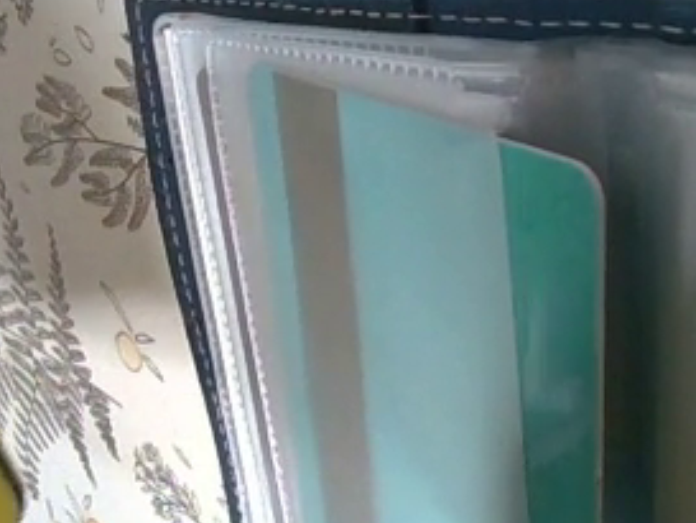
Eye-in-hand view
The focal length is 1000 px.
the teal card at <457, 358> z distance from camera = 0.095 m
less depth (pixel <317, 172> vs pixel <567, 126>) = pixel <567, 126>
measured distance the teal card at <457, 358> to pixel <567, 126> = 0.026 m
pixel <360, 42> / pixel <29, 70> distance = 0.104 m
pixel <345, 445>-to-pixel <29, 70> depth gap = 0.064 m
pixel <360, 42> camera depth = 0.101 m
more remote of pixel <116, 85> and pixel <432, 54> = pixel <116, 85>
